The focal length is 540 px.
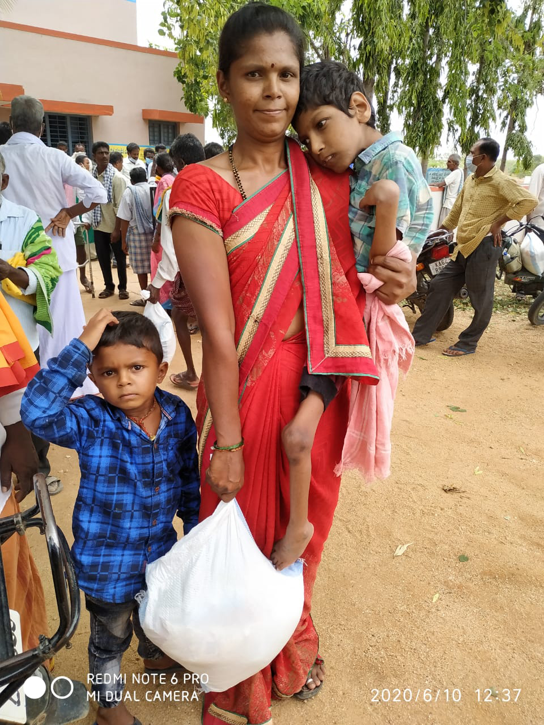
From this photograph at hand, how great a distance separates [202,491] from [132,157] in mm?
9243

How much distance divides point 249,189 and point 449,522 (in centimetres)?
225

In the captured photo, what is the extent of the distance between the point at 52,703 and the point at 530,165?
15844 mm

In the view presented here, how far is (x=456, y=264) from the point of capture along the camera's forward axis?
557cm

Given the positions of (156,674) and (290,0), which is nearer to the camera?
(156,674)

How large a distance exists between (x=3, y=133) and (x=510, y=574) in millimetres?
6301

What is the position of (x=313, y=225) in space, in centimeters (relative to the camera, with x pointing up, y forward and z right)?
(36, 141, 11)

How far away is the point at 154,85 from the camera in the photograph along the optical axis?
15.0m

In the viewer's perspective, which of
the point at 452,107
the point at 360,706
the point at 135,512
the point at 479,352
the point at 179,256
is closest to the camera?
the point at 179,256

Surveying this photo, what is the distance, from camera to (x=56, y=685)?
172 cm

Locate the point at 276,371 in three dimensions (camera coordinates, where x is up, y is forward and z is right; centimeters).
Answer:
(-2, 147, 1)

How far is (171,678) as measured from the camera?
1994 mm

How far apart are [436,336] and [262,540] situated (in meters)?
5.01

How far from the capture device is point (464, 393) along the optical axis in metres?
4.63

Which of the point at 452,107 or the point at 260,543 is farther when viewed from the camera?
the point at 452,107

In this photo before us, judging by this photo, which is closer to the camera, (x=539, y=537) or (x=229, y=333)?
(x=229, y=333)

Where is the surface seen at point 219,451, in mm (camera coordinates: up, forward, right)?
(-227, 1388, -136)

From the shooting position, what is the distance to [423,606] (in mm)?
2340

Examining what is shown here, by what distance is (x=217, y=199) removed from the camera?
53.2 inches

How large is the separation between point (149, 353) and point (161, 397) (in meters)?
0.17

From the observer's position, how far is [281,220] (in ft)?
4.59

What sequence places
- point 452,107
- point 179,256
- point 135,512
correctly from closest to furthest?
point 179,256
point 135,512
point 452,107

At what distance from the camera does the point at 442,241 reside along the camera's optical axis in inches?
232
